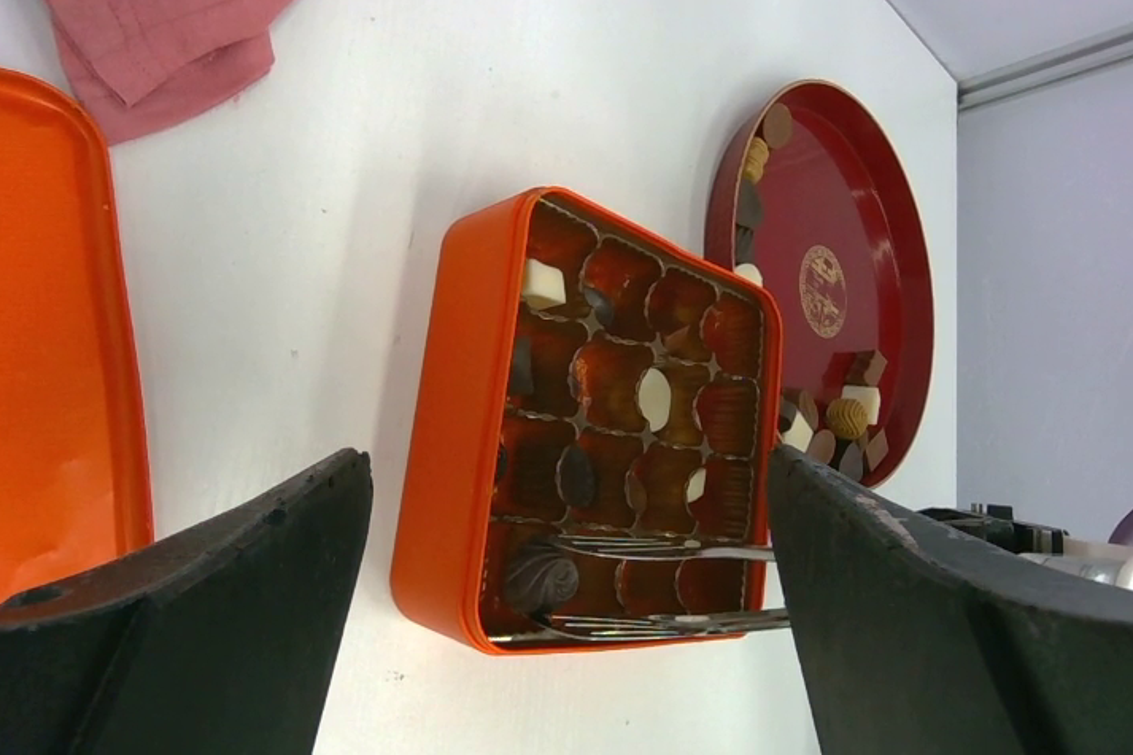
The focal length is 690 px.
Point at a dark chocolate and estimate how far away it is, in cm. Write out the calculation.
Position in the image: (542, 571)
Edge pixels: (512, 607), (564, 554)
Apparent size = sqrt((564 - 512)^2 + (607 - 554)^2) = 74 px
Real size ≈ 2.9 cm
Depth = focal length * real size / apparent size = 690 * 2.9 / 74 = 27.0 cm
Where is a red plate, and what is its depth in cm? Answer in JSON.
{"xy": [838, 242], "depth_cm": 54.5}
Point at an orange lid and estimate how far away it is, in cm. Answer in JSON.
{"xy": [18, 449], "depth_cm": 20.1}
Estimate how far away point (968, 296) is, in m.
0.799
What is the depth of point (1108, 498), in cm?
67.8
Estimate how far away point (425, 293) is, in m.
0.300
